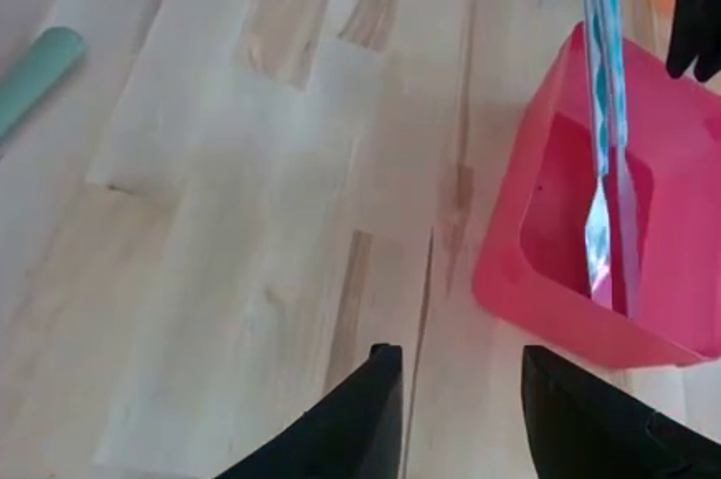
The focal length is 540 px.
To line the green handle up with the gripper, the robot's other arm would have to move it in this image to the right.
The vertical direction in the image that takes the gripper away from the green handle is down.
